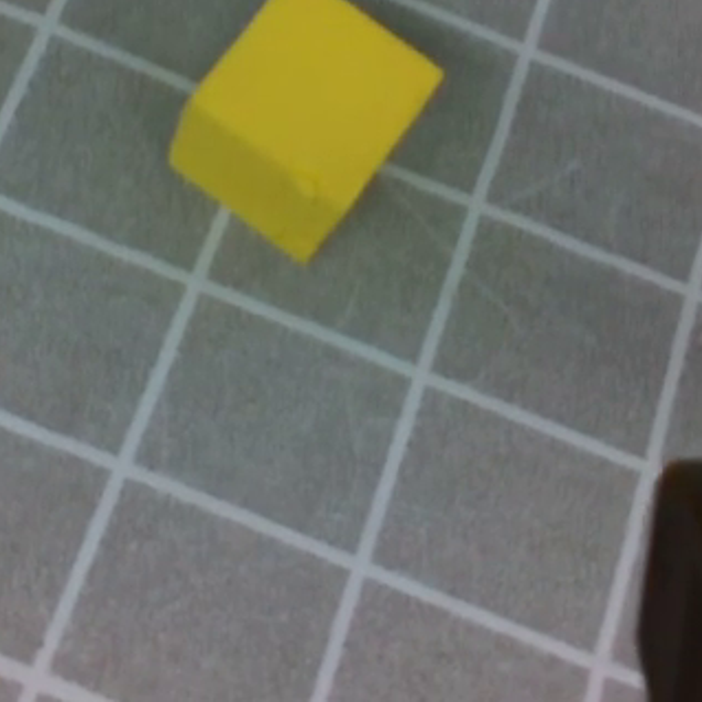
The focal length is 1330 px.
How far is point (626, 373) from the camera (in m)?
0.264
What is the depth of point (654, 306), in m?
0.269
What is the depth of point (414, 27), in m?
0.281
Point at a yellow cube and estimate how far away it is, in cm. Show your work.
Location: (304, 113)
Endpoints: (229, 208), (369, 16)
Size in the image = √((369 - 229)² + (208 - 16)²) = 238 px
Physical size ≈ 4.5 cm
Distance = focal length · physical size / size in the image = 1330 · 4.5 / 238 = 25.1 cm
